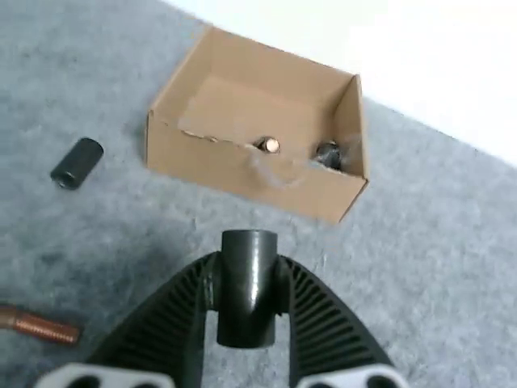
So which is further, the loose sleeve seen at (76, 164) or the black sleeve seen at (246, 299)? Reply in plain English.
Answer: The loose sleeve is deeper.
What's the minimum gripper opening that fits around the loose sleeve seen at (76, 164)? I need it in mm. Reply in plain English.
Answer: 18 mm, roughly.
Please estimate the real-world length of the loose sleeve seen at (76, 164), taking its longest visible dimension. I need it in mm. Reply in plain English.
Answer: 38 mm or so.
